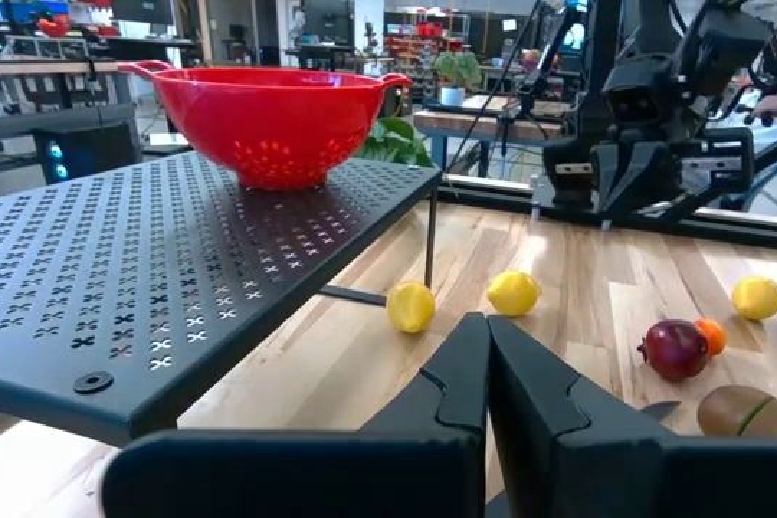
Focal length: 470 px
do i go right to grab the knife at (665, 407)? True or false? True.
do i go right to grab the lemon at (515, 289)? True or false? True.
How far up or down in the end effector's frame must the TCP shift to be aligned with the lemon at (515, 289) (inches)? Down 4.8 inches.
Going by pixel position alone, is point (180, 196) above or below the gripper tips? Above.
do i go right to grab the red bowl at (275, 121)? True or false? False.
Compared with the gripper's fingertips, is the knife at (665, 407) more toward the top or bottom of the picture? Bottom.
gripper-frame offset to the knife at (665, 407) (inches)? Right 6.1 inches, down 6.5 inches and forward 7.6 inches.
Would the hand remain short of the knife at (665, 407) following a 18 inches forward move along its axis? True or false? False.
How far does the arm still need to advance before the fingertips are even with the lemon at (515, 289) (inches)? 12.5 inches.
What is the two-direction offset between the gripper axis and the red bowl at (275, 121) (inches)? Left 4.3 inches and up 1.6 inches.
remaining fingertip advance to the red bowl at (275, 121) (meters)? 0.185 meters.
